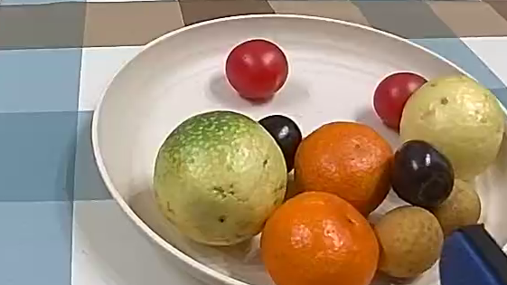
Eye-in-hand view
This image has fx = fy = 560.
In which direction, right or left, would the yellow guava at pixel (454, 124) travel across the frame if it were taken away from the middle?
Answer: Right
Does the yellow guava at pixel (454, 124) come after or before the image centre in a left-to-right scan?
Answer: After
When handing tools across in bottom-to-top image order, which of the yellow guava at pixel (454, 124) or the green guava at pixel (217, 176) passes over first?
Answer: The green guava
